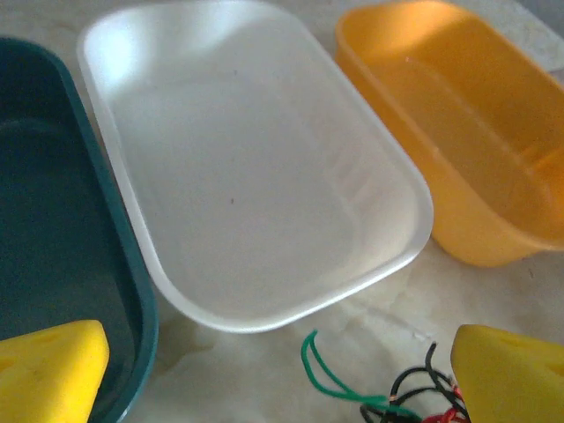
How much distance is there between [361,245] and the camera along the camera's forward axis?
0.251 meters

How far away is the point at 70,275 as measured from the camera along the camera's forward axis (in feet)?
0.675

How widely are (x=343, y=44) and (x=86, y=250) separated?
0.233 meters

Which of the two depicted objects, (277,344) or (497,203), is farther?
(497,203)

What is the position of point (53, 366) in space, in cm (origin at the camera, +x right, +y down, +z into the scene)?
(-4.8, 3.3, 7.4)

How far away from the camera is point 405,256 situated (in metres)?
0.180

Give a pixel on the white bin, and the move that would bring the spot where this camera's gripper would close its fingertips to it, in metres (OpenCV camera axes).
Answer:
(256, 176), offset (-0.016, -0.063, 0.173)

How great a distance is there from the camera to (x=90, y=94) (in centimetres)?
19.9

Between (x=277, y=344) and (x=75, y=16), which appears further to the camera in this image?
(x=75, y=16)

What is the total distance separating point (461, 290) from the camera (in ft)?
0.817

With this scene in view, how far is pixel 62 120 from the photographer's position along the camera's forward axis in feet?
0.803

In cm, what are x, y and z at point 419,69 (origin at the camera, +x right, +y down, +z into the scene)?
(15.2, -15.3, 36.3)

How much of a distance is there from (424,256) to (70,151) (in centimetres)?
27.0

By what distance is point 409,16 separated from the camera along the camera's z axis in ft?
1.085

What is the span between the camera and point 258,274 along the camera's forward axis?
228 mm

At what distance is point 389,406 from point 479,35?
329mm

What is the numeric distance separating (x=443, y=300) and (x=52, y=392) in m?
0.238

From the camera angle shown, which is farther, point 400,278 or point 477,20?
point 477,20
